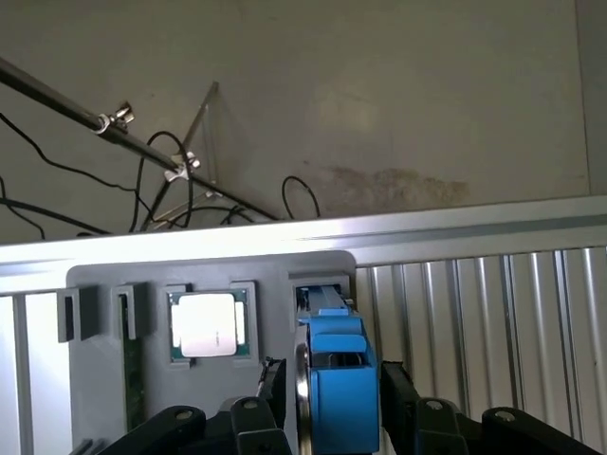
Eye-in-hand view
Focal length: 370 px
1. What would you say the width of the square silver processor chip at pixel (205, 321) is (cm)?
4.8 cm
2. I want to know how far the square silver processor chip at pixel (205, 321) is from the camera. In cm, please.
25.3 cm
